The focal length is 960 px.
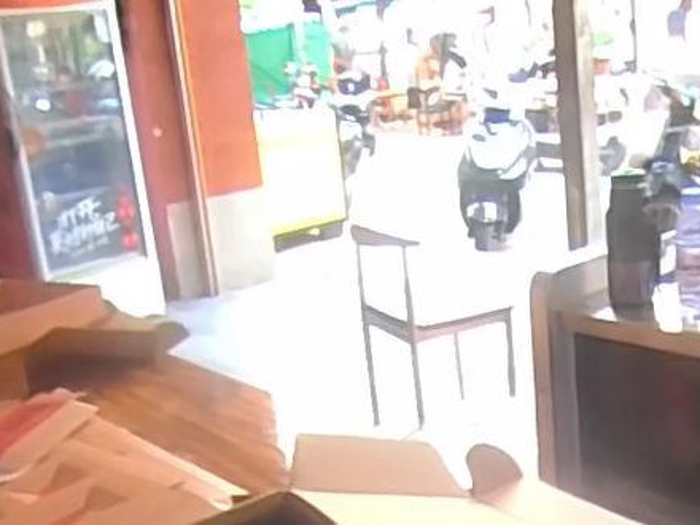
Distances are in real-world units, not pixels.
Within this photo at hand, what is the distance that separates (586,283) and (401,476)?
22.80 inches

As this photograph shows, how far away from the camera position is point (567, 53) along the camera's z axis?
2.842 m

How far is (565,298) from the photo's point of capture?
5.184ft

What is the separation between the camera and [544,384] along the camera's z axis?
1620 millimetres

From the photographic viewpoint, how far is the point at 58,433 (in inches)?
56.37

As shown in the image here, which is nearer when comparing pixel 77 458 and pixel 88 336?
pixel 77 458

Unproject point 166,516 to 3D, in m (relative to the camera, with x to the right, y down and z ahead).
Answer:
(-0.217, 0.299, 1.130)

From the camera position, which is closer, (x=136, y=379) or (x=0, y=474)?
(x=0, y=474)

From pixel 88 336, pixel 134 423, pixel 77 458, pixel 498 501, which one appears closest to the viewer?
pixel 498 501

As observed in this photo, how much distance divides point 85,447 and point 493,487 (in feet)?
1.926

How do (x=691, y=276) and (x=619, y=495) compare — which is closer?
(x=691, y=276)

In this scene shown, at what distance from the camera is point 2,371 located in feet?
5.538

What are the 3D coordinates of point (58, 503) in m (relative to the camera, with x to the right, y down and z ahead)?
(-0.373, 0.308, 1.225)

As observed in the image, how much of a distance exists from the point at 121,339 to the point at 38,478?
1.747ft

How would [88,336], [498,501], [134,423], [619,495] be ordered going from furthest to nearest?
[619,495] → [88,336] → [134,423] → [498,501]

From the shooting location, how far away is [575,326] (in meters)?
1.589

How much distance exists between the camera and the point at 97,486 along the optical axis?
1230 mm

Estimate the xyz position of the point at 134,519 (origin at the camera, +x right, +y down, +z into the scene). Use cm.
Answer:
(-25.4, 30.3, 113.0)

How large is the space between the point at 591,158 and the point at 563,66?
288 millimetres

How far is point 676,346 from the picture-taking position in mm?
1474

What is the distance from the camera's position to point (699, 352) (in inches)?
55.00

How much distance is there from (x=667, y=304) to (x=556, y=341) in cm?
18.9

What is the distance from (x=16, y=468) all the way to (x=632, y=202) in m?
1.001
